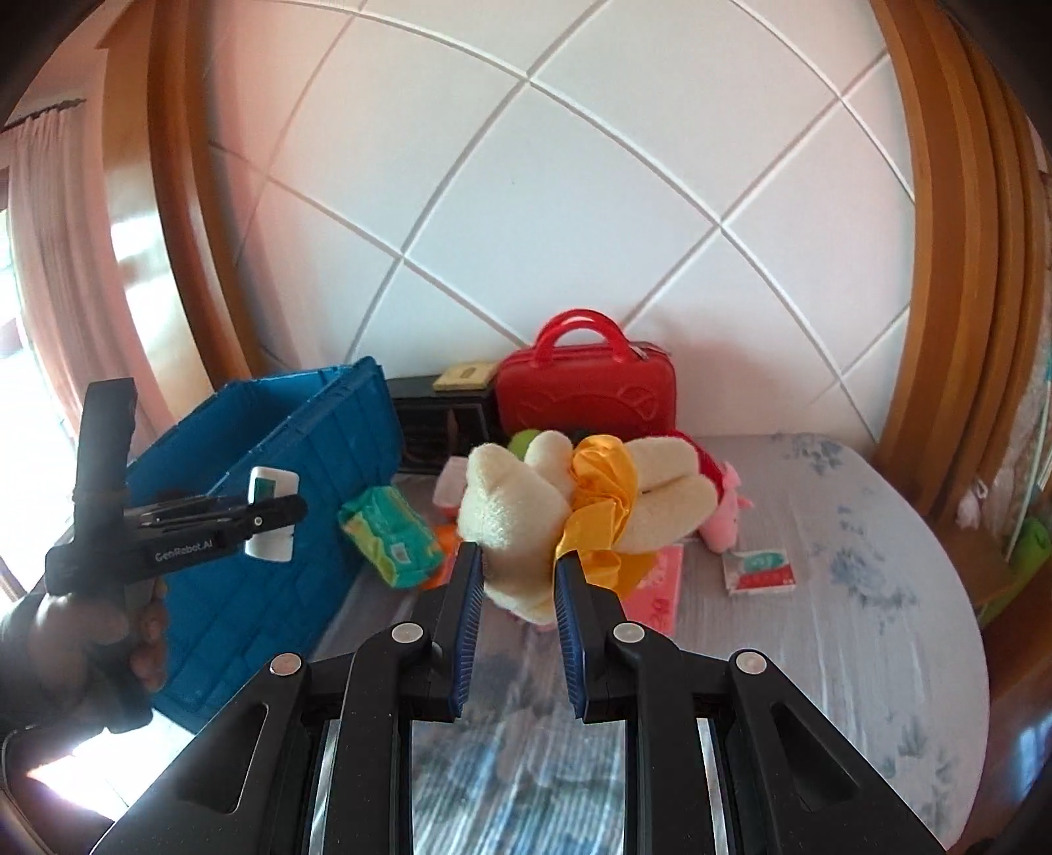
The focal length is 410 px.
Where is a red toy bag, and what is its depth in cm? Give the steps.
Position in the image: (615, 387)
Edge pixels: (498, 369), (674, 377)
Span in pixels = sqrt((674 - 498)^2 + (377 - 369)^2) = 176 px
Actual span: about 28.5 cm
Distance = focal length * actual span / span in pixels = 410 * 28.5 / 176 = 66.4 cm
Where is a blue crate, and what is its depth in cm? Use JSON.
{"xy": [327, 425], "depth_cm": 49.5}
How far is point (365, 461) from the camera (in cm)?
57.6
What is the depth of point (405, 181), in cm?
62.0
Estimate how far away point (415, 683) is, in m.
0.064
